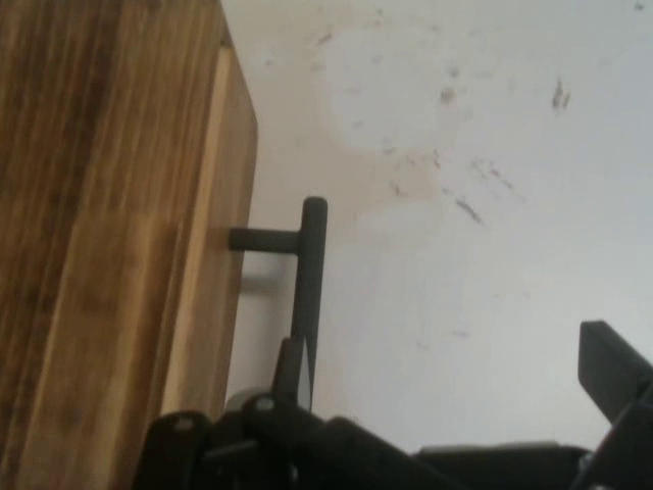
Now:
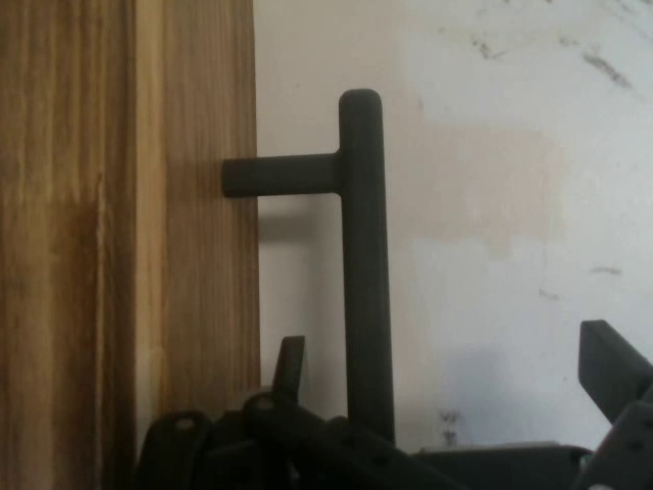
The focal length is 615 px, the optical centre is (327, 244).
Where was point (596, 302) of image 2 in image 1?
[453, 352]
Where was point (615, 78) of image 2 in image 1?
[474, 216]
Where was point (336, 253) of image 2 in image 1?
[289, 304]
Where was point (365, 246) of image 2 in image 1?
[309, 285]
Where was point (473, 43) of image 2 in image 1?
[391, 185]
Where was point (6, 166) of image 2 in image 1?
[133, 203]
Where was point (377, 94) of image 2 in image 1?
[326, 202]
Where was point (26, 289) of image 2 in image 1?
[134, 264]
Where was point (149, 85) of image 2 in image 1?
[208, 175]
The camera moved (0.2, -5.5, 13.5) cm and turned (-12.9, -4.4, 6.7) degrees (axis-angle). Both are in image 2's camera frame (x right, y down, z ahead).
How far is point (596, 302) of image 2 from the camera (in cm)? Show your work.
In image 1: (453, 352)
Lens distortion: small
With the camera's turn undone = (453, 352) rotated by (12.9, 4.4, -6.7) degrees = (505, 195)
Disparity in y = 195 - 302 = -107 px
Pixels from centre = 195 - 244 = -49 px
Depth = (focal length * move down - pixels from centre * move ahead) / disparity = (615 * (-5.5) - (-49) * 13.5) / (-107) = (-3382.5 - (-661.5)) / (-107) = -2721 / (-107) = 25.4 cm
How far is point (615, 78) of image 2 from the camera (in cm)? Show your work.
In image 1: (474, 216)
Lens distortion: small
With the camera's turn undone = (474, 216) rotated by (12.9, 4.4, -6.7) degrees = (519, 50)
Disparity in x = 519 - 615 = -96 px
Pixels from centre = 519 - 327 = 192 px
Depth = (focal length * move right - pixels from centre * move ahead) / disparity = (615 * 0.2 - 192 * 13.5) / (-96) = (123 - 2592) / (-96) = -2469 / (-96) = 25.7 cm
